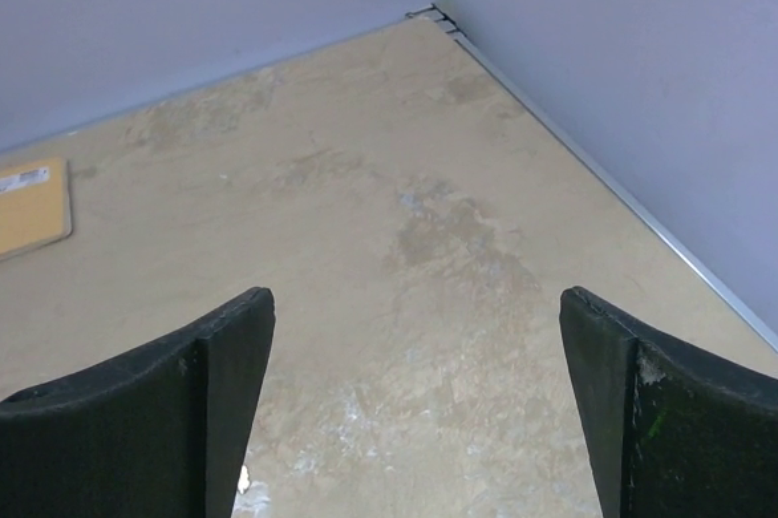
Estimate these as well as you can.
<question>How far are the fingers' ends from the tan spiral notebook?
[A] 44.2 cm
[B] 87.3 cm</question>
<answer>A</answer>
